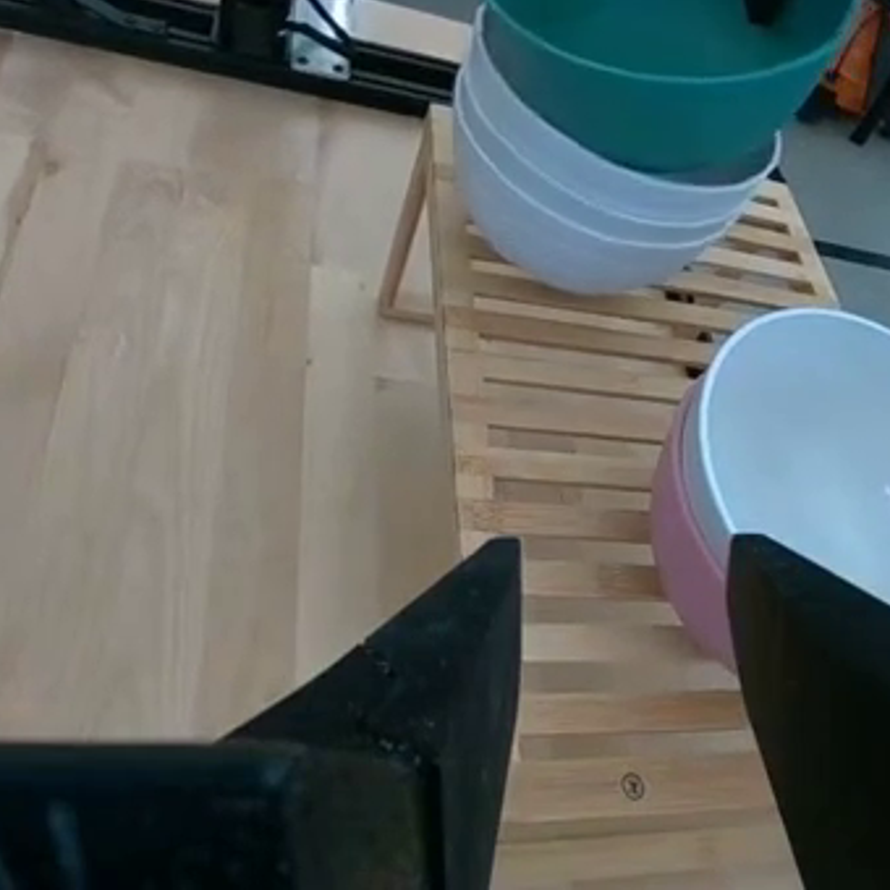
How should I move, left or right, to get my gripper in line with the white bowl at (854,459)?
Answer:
Right
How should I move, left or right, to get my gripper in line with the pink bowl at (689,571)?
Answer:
Right
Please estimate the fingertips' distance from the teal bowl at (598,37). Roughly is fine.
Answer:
About 361 mm
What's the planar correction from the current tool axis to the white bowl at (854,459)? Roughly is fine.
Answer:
Right: 120 mm / down: 83 mm
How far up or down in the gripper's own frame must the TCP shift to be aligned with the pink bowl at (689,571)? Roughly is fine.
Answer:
Down: 95 mm
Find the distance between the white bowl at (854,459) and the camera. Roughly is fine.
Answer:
About 354 mm
